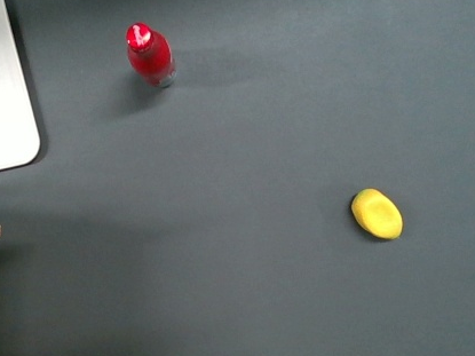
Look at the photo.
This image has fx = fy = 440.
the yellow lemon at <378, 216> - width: 2.1 inches
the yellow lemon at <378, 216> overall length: 3.4 inches
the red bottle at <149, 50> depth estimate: 19.2 inches
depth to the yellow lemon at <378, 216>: 24.6 inches
